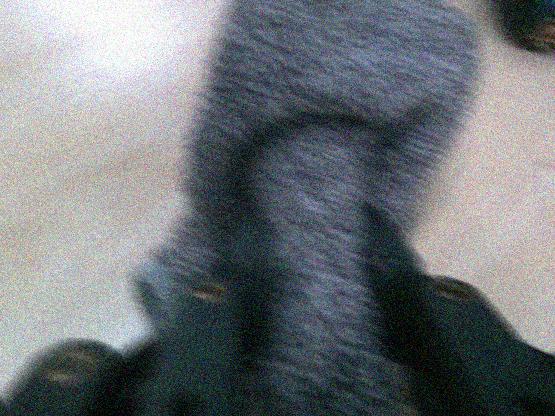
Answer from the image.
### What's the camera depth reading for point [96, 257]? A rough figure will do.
Its depth is about 5in.

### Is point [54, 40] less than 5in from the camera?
No

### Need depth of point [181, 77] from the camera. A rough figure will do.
6in from the camera.

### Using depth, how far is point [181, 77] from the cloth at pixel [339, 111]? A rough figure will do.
Close to 4in.

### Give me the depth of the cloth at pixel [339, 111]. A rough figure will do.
3in from the camera.

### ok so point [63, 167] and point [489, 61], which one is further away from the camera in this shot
My answer is point [489, 61].

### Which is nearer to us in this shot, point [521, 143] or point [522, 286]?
Point [522, 286] is in front.

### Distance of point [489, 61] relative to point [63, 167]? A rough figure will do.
Best guess: 8in.

